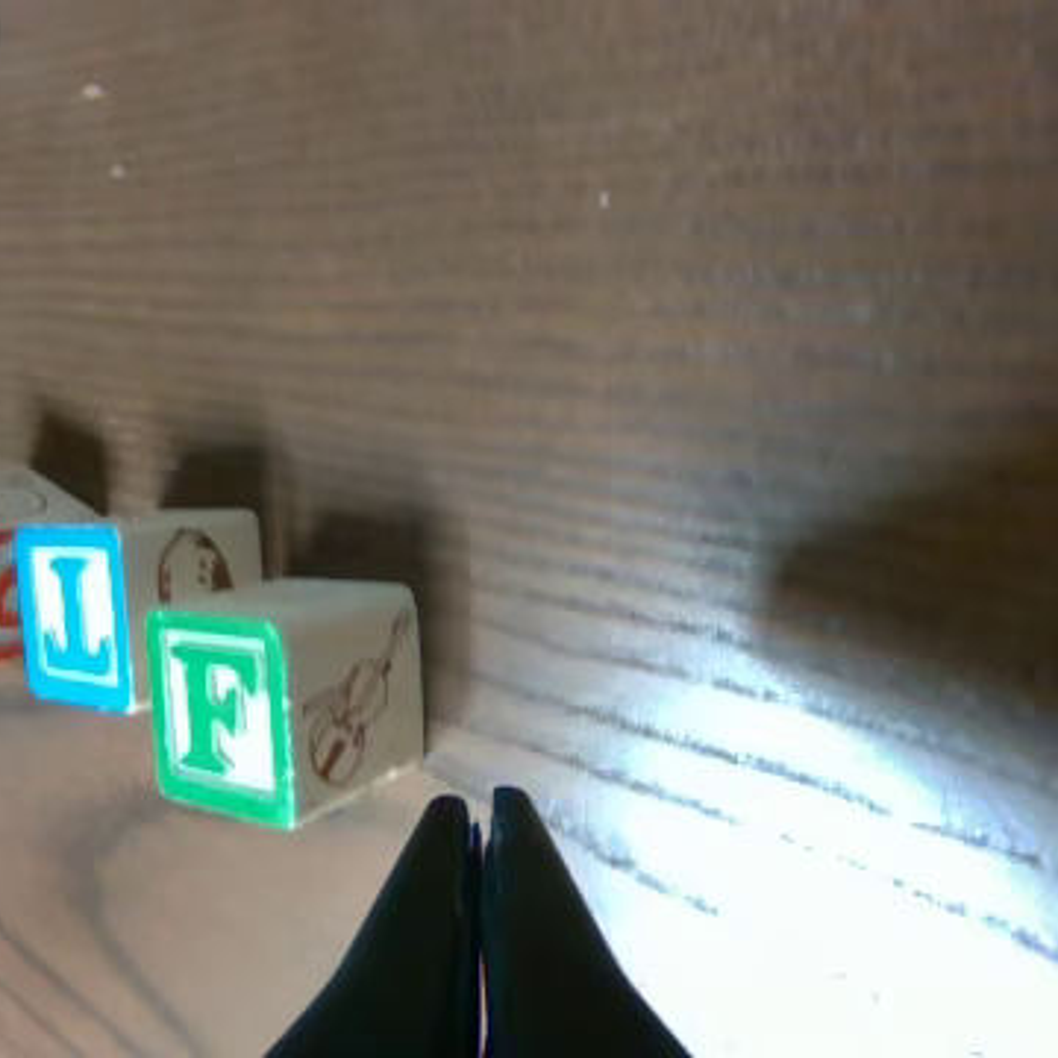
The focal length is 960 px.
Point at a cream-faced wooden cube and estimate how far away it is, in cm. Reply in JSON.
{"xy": [283, 659], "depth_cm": 13.0}
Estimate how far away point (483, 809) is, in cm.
15.0
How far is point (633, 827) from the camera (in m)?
0.135
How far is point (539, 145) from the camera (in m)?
0.133
